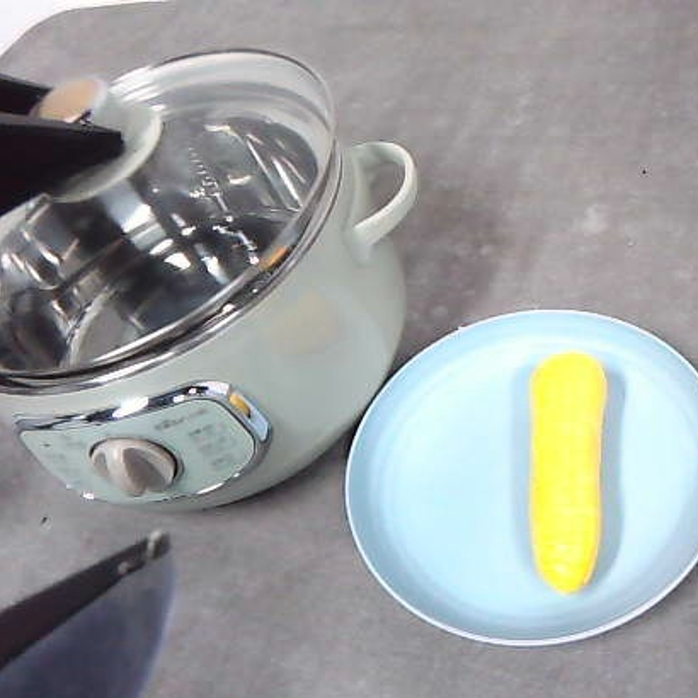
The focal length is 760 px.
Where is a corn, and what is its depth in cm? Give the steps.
Position in the image: (567, 387)
Edges: (532, 473), (600, 473)
Size in pixels = 600 − 532 = 68 px
True size ≈ 3.4 cm
Distance from the camera = focal length × true size / size in pixels = 760 × 3.4 / 68 = 38.0 cm
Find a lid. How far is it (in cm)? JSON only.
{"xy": [164, 239], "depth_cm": 50.8}
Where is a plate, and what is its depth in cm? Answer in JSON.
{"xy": [440, 451], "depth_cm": 43.9}
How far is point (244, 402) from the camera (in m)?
0.379
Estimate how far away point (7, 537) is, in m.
0.483
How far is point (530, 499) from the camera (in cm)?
40.9
